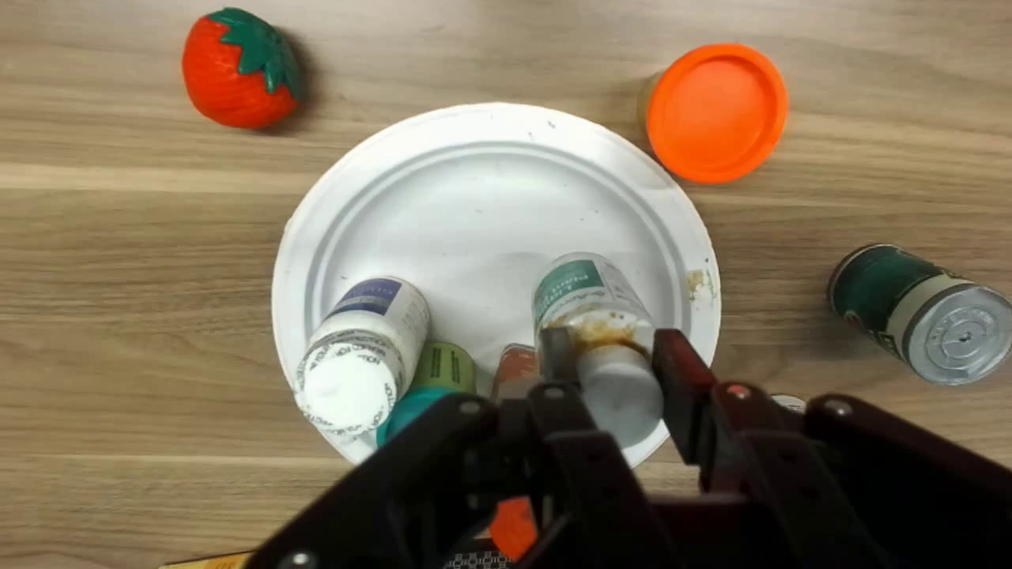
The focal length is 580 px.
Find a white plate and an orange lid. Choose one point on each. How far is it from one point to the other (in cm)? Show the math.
White plate: pixel (490, 186), depth ≈ 27.7 cm
Orange lid: pixel (718, 99), depth ≈ 21.9 cm
Difference across the image ≈ 9.1 cm
Depth difference = 27.7 - 21.9 = 5.8 cm
Distance = √(difference across the image² + depth difference²) = √(9.1² + 5.8²) = 10.8 cm
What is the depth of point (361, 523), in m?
0.088
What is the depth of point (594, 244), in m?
0.288
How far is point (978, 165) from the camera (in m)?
0.278
